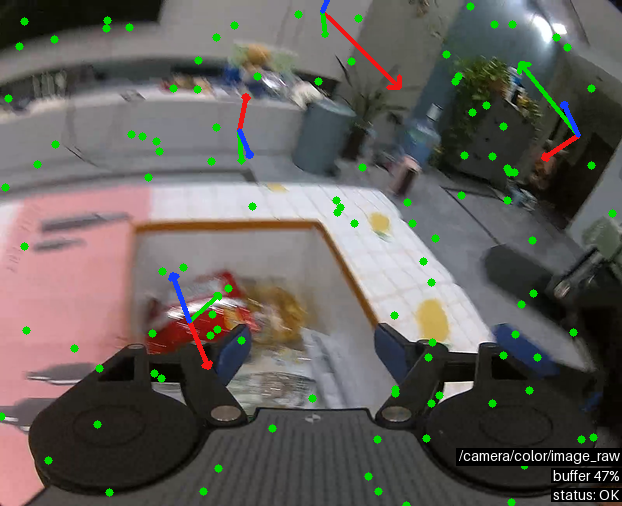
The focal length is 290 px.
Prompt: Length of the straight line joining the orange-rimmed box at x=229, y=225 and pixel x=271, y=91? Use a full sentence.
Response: Going straight from the orange-rimmed box at x=229, y=225 to pixel x=271, y=91 covers 143.1 cm.

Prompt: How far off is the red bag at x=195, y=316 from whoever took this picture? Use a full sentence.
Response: From the lens, the red bag at x=195, y=316 is about 26.0 cm away.

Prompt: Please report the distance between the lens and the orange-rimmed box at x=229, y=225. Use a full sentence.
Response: From the lens, the orange-rimmed box at x=229, y=225 is about 28.5 cm away.

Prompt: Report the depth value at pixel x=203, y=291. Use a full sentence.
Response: The distance between the lens and pixel x=203, y=291 is 28.2 cm.

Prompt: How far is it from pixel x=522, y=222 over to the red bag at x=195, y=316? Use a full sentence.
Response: Measured point to point, pixel x=522, y=222 and the red bag at x=195, y=316 are 321.9 cm apart.

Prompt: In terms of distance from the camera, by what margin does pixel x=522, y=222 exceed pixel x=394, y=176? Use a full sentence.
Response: From the camera, pixel x=522, y=222 is more distant than pixel x=394, y=176 by 74.6 cm.

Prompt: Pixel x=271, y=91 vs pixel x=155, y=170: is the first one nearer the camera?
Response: no

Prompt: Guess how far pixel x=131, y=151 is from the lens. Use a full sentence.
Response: Pixel x=131, y=151 appears at a camera distance of 118.5 cm.

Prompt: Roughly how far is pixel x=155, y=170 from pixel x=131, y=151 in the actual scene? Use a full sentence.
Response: Pixel x=155, y=170 and pixel x=131, y=151 sit about 21.4 cm from each other.

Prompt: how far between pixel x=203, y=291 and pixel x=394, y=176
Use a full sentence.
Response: The direct distance between pixel x=203, y=291 and pixel x=394, y=176 works out to 164.7 cm.

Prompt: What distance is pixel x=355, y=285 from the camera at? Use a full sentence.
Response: The estimated depth of pixel x=355, y=285 from the camera is 26.9 cm.

